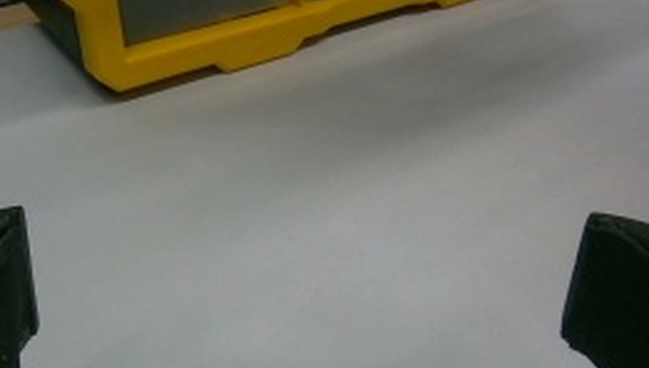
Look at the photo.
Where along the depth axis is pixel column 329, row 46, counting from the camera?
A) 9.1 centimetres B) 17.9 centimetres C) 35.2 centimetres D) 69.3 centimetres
C) 35.2 centimetres
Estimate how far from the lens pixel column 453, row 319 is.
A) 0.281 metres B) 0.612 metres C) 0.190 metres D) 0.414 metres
C) 0.190 metres
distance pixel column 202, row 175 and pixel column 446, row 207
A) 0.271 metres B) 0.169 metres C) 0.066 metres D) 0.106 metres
D) 0.106 metres
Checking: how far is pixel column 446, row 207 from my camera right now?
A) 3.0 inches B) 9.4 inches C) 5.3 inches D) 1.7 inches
B) 9.4 inches
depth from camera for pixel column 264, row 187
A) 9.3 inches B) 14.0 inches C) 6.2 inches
A) 9.3 inches
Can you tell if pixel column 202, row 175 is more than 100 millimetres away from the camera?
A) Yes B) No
A) Yes
